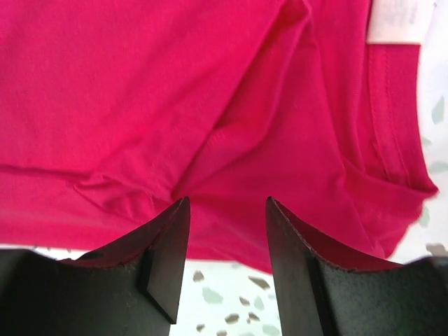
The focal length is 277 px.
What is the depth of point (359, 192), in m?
0.17
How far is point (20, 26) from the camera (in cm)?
17.4
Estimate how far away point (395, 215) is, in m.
0.17
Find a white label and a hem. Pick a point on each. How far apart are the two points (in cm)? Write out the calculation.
White label: at (395, 20), depth: about 14.3 cm
Hem: at (399, 112), depth: about 16.0 cm
Offset across the image: about 4.6 cm
Depth offset = 16.0 - 14.3 = 1.7 cm
Straight-line distance = sqrt(offset across the image^2 + depth offset^2) = sqrt(4.6^2 + 1.7^2) = 4.9 cm
